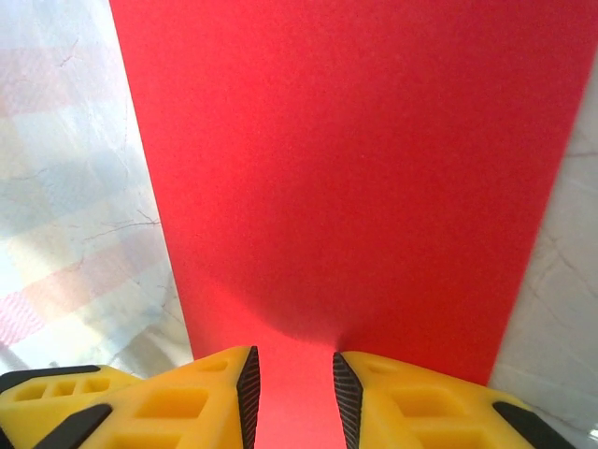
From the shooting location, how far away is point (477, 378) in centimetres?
7.0

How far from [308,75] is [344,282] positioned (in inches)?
1.69

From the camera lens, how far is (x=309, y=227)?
7.9cm

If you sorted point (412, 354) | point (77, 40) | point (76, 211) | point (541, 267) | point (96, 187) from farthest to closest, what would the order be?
point (76, 211) > point (96, 187) > point (77, 40) > point (412, 354) > point (541, 267)

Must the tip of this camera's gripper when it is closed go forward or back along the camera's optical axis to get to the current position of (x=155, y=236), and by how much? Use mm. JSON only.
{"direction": "forward", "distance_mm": 28}

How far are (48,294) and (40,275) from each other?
0.055 feet

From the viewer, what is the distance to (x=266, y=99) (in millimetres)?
72

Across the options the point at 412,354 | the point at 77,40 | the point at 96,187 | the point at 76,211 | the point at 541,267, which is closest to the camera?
the point at 541,267

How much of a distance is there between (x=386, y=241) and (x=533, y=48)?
0.04 meters

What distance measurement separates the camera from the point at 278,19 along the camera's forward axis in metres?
0.06

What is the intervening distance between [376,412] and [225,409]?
25 mm

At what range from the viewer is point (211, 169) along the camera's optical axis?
9.0 centimetres

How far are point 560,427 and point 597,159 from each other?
0.161 feet

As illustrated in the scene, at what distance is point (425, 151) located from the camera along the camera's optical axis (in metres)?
0.06

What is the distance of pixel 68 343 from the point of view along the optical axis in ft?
0.86

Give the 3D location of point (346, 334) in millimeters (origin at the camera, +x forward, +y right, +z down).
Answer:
(87, 12, 26)

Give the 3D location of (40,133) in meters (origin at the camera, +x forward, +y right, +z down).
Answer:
(0.140, -0.098, -0.036)

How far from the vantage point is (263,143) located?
0.253 feet

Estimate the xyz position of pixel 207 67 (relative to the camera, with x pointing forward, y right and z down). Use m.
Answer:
(0.077, -0.018, -0.033)

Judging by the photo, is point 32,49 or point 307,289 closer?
point 307,289

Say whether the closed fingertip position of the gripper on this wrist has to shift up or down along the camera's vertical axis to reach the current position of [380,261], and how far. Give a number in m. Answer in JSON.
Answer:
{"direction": "up", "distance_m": 0.028}

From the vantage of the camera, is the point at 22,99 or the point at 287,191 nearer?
the point at 287,191

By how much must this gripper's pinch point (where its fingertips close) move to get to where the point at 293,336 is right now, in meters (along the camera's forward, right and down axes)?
(0.007, -0.002, -0.005)

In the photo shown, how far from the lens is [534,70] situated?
0.05 m

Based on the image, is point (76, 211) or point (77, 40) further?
point (76, 211)

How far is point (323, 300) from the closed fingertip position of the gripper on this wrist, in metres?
0.02
